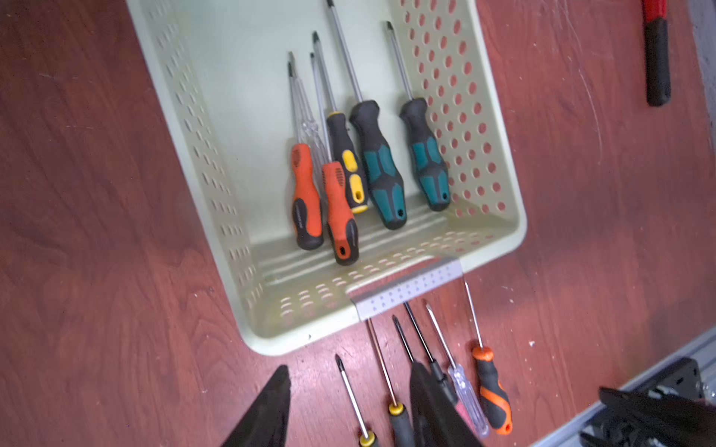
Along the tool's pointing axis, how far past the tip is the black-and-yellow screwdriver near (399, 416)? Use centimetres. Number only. 7.0
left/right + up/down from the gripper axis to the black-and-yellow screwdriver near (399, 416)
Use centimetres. right: 4.2; down: 16.4
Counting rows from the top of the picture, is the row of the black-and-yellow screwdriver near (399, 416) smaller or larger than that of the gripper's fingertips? larger
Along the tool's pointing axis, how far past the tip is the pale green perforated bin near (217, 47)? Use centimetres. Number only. 19.4
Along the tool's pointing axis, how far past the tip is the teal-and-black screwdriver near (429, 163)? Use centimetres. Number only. 16.9
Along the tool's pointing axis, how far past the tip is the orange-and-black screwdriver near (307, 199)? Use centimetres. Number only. 13.4
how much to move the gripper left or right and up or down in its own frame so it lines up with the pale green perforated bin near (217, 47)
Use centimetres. left: 11.6; up: 12.0
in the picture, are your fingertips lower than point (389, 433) no
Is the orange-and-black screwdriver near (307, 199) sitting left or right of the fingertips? left
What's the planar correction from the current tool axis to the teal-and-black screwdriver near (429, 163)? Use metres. right: 0.069; up: 0.032
